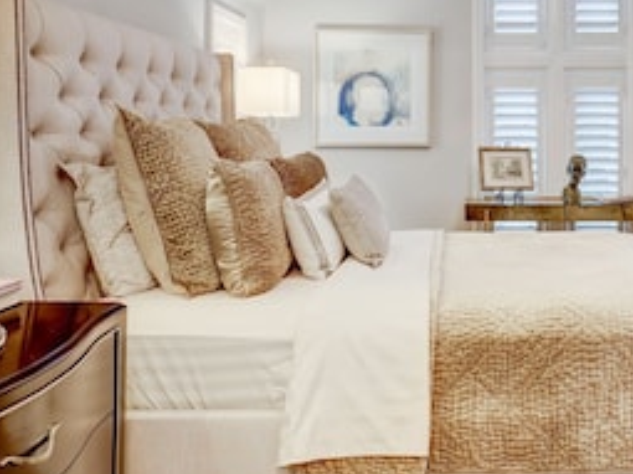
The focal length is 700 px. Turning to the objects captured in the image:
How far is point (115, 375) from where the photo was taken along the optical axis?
1.82 m

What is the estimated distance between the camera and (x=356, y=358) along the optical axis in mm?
1880

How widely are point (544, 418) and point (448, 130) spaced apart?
2.91 m

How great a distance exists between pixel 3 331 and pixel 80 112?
95 centimetres

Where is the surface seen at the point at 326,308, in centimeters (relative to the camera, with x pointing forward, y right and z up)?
(198, 4, -19)

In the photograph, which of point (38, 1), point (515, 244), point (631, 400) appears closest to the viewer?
point (631, 400)

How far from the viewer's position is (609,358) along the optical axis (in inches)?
69.5

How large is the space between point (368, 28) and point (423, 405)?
3.13 metres

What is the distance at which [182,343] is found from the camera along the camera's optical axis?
2.01m

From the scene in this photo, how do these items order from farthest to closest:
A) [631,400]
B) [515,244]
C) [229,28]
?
[229,28], [515,244], [631,400]

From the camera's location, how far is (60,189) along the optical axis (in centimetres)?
224

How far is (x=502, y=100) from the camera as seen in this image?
4.38m

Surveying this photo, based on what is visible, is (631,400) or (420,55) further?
(420,55)

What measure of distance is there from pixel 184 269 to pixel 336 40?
2707mm

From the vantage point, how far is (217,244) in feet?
7.12

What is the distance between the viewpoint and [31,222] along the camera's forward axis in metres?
2.08

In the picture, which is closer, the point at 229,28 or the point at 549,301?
the point at 549,301

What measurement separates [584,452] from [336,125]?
3.13 metres

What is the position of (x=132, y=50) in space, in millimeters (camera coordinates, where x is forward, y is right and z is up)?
(2671, -639, 686)

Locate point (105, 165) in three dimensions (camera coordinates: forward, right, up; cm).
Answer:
(247, -65, 25)

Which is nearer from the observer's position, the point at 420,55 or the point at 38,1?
the point at 38,1

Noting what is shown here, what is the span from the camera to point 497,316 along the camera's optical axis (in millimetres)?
1866

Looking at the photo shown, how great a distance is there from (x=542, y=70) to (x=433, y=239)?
2.03 metres
